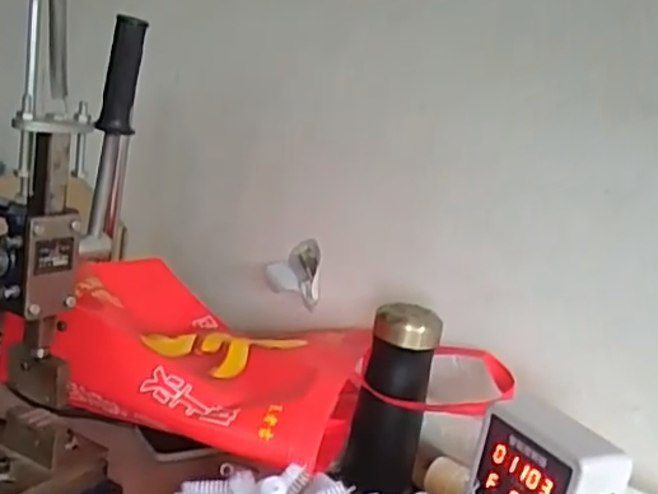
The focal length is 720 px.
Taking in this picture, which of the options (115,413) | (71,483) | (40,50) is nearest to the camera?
(40,50)

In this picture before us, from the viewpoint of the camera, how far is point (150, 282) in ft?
3.26

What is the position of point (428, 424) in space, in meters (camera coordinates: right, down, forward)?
(0.110, 0.198, 0.808)

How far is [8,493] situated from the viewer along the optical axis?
23.80 inches

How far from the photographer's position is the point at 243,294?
116.5 centimetres

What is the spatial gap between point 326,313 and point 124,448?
0.36 m

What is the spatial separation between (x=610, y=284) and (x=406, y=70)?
1.022 ft

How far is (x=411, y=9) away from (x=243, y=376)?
398 millimetres

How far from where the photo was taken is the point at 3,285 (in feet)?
1.96

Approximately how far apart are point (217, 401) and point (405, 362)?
19.6 cm

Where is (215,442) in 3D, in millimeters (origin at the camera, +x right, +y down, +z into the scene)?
(-105, 181, 659)

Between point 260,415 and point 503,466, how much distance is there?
0.22m

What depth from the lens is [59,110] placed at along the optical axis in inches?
23.33

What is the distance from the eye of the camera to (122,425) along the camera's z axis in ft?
2.67

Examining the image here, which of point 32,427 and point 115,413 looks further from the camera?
point 115,413

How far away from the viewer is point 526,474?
58.6 centimetres

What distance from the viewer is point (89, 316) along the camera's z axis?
0.73 m

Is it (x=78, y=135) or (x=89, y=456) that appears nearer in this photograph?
(x=78, y=135)

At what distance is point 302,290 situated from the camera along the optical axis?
1.04 meters

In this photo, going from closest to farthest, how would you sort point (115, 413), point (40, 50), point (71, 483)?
point (40, 50)
point (71, 483)
point (115, 413)

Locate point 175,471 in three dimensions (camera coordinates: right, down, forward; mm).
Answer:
(-166, 242, 763)

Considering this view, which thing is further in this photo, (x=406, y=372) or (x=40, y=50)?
(x=406, y=372)

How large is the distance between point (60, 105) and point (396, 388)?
0.43 metres
